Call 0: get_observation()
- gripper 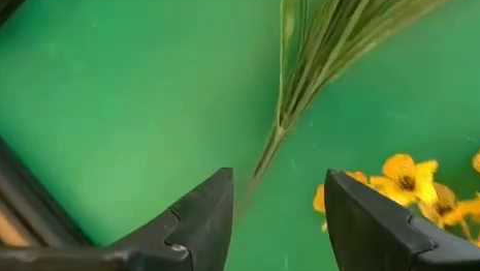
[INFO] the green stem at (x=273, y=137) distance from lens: 18.8 centimetres.
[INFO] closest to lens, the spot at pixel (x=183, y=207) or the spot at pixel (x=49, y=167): The spot at pixel (x=183, y=207).
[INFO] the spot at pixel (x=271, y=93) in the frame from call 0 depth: 18.3 centimetres.
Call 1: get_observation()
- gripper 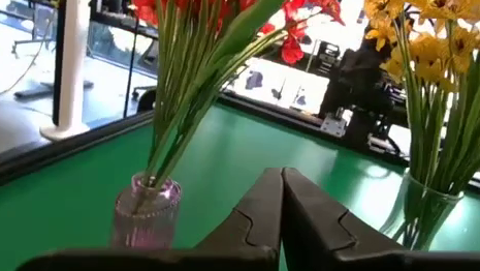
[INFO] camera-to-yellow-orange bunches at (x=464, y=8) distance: 23.2 centimetres.
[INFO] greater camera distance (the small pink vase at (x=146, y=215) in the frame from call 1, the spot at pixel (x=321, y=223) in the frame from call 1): The small pink vase at (x=146, y=215) in the frame from call 1.
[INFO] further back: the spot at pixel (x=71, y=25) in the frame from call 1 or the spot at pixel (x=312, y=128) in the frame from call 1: The spot at pixel (x=71, y=25) in the frame from call 1.
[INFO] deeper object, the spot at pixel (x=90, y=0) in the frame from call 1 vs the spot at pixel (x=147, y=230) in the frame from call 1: The spot at pixel (x=90, y=0) in the frame from call 1.
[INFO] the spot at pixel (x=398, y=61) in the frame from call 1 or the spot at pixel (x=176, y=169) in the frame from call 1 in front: The spot at pixel (x=398, y=61) in the frame from call 1.
